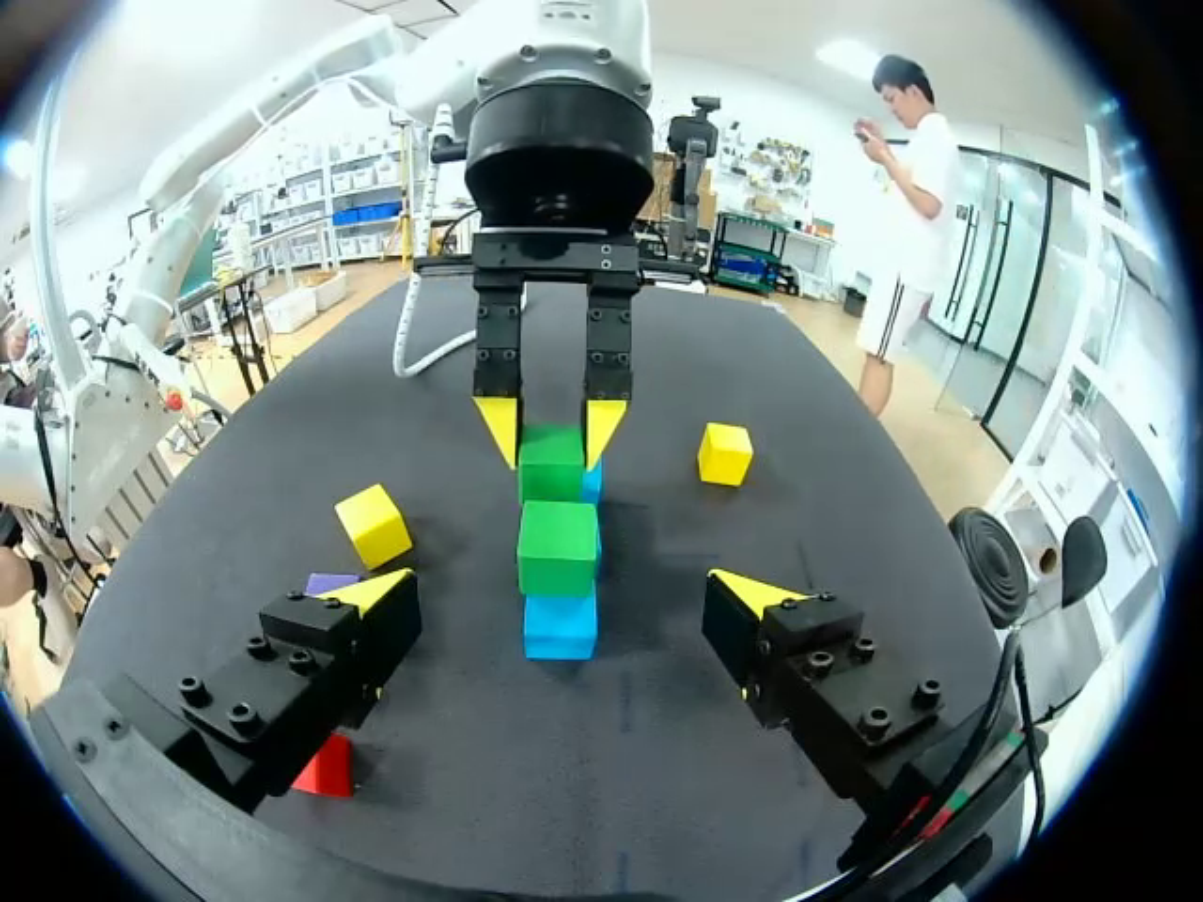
<question>With pixel columns counted from the left edge, is the centre column minus the yellow cube seen at (x=369, y=515)'s column positive or negative? Format: JSON</question>
<answer>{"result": "positive"}</answer>
<question>If the picture were reflected across its vertical centre line, is the yellow cube seen at (x=369, y=515) then to the right or left of the blue cube seen at (x=561, y=624)? Format: JSON</question>
<answer>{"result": "right"}</answer>
